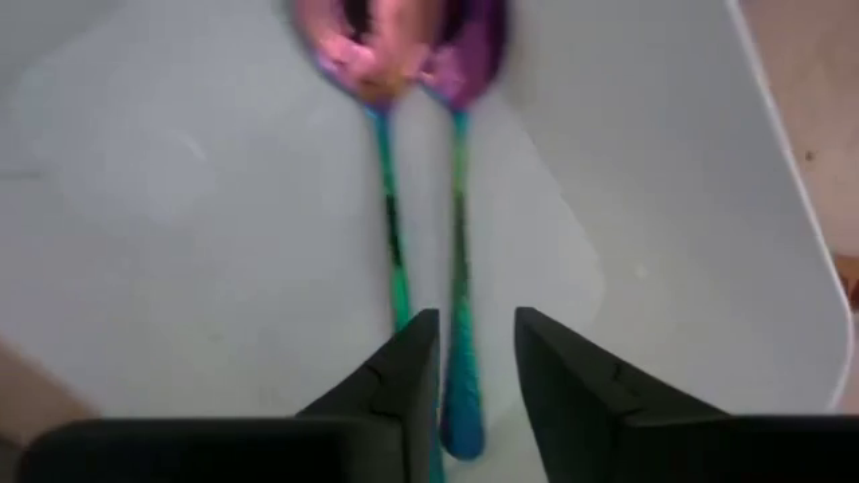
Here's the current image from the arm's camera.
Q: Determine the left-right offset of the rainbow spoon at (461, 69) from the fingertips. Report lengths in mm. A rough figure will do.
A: Lining my fingers up with the rainbow spoon at (461, 69) takes a sideways move of 2 mm left.
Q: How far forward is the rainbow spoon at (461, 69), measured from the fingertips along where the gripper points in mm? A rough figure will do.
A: Looking down the gripper's axis, the fingertips are behind the rainbow spoon at (461, 69) by 44 mm.
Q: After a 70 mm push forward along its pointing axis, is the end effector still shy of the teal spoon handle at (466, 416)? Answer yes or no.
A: no
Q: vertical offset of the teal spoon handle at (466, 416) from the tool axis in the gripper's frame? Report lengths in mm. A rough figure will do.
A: For the arm to point straight at the teal spoon handle at (466, 416), its up/down shift in the tool frame is 58 mm down.
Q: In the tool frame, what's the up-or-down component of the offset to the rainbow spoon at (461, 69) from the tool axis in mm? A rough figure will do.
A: In the end effector frame, the vertical misalignment between the approach axis and the rainbow spoon at (461, 69) is 61 mm up.
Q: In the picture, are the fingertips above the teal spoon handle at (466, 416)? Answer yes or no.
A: Yes.
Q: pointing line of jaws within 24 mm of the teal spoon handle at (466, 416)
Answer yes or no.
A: no
